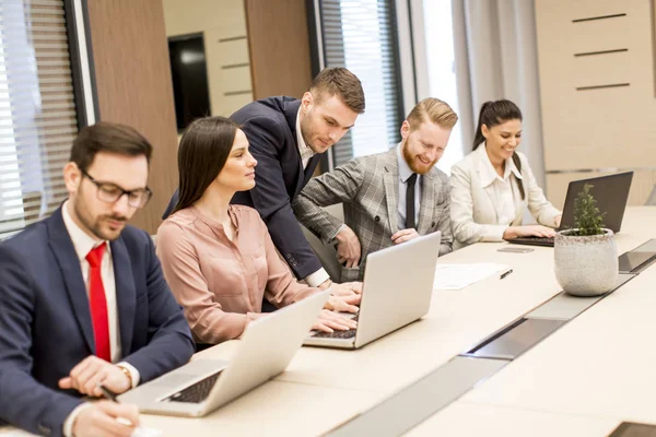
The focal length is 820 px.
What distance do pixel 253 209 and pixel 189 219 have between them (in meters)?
0.29

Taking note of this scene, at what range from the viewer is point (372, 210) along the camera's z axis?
11.1 ft

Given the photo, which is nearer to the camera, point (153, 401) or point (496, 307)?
point (153, 401)

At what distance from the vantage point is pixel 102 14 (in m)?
3.88

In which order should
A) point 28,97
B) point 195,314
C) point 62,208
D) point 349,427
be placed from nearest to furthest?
point 349,427 < point 62,208 < point 195,314 < point 28,97

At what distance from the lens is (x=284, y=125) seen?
2955 mm

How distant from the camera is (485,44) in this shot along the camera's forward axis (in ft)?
18.9

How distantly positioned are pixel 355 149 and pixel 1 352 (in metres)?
4.14

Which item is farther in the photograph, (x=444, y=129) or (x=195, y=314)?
(x=444, y=129)

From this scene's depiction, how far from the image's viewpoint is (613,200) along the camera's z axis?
338cm

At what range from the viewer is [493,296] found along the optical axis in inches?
99.0

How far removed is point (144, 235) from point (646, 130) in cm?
385

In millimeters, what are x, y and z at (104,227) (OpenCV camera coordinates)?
(-471, 20, 1738)

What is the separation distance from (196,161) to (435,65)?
401 centimetres

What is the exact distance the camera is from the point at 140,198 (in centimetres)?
177

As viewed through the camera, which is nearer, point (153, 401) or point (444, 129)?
point (153, 401)

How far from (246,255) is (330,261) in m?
0.96

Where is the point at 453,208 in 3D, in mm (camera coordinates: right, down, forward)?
(570, -47, 3752)

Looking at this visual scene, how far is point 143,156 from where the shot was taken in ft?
5.87

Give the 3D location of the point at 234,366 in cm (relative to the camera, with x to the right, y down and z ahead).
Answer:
(-18, 29, 160)

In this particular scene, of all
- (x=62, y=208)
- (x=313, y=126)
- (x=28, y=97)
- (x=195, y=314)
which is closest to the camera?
(x=62, y=208)

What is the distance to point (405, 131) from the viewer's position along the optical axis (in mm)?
3484

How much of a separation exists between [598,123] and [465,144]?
111 centimetres
